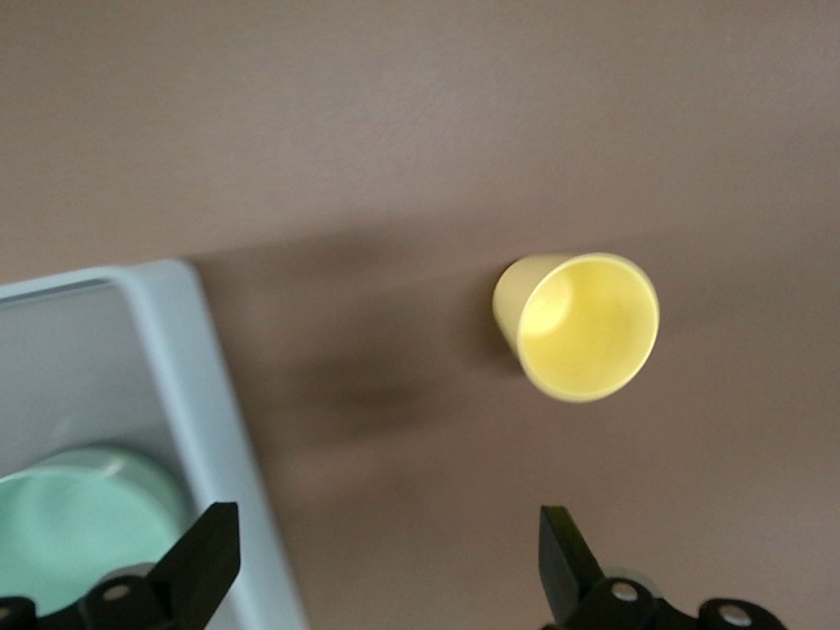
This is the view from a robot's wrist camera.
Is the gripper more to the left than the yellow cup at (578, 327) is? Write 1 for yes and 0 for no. 1
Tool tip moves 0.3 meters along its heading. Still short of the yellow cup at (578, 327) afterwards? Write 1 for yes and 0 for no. 0
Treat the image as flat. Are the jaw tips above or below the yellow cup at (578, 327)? below
